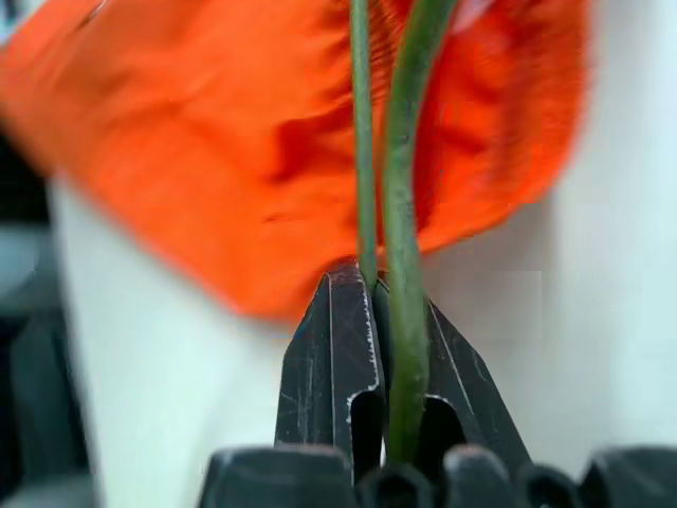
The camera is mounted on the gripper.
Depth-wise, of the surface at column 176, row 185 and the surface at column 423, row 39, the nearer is the surface at column 423, row 39.
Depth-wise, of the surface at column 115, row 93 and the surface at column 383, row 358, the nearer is the surface at column 383, row 358.
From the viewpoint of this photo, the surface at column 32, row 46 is 9 in away.
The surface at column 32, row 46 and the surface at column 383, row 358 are 11 in apart.
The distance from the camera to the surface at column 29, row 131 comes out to 9 in.
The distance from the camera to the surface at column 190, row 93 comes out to 9 in.
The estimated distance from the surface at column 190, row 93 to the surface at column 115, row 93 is 2 in.
